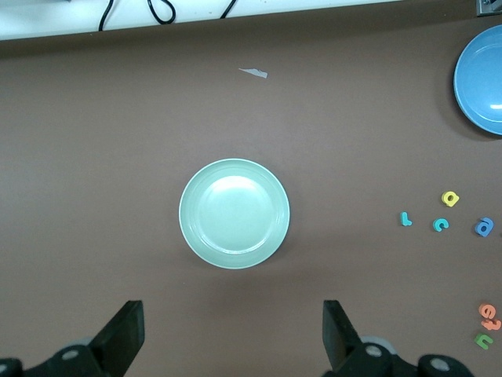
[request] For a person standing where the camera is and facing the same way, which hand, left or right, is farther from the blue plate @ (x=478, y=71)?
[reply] Left
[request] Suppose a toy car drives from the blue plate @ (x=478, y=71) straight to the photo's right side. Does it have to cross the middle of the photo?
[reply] No
